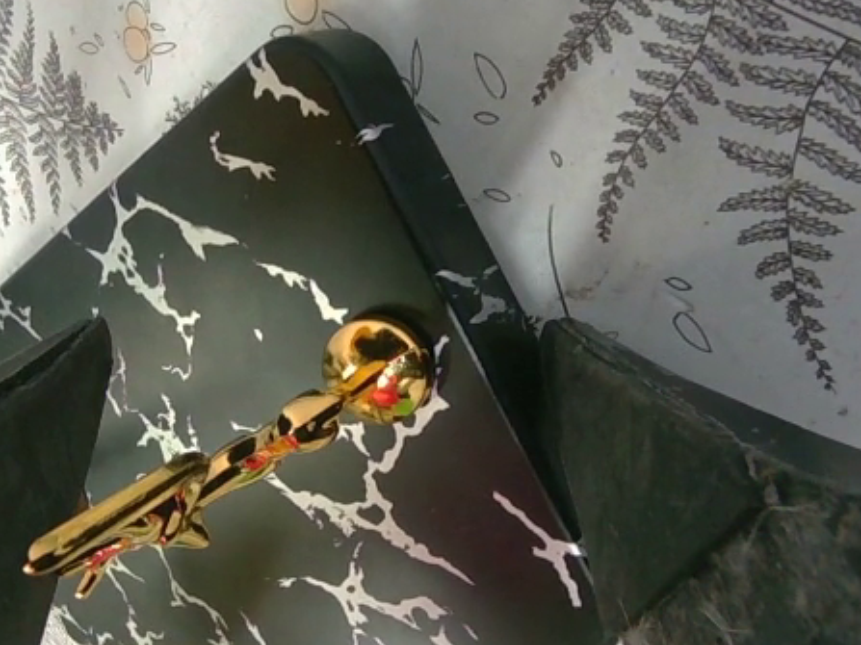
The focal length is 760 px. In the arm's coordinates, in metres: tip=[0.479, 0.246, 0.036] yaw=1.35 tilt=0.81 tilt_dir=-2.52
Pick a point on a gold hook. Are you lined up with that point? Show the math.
Gold hook: pixel (376, 364)
Where the gripper would land if lowered vertically: (345, 320)
Gap right in the image ~ 0.010 m
Gap up in the image ~ -0.006 m
Image right, in the arm's axes = (cos(yaw), sin(yaw)) = (cos(1.35), sin(1.35)) = (0.219, 0.976)
Image up, in the arm's axes = (-sin(yaw), cos(yaw)) = (-0.976, 0.219)
Move = gap right * image right + gap up * image up = 0.010 * (0.219, 0.976) + (-0.006) * (-0.976, 0.219) = (0.008, 0.008) m
New position = tip + move = (0.479, 0.246) + (0.008, 0.008) = (0.487, 0.254) m
Length of the move = sqrt(0.008**2 + 0.008**2) = 0.011 m
Lined up (within 0.02 m)? 0.011 < 0.02, so yes
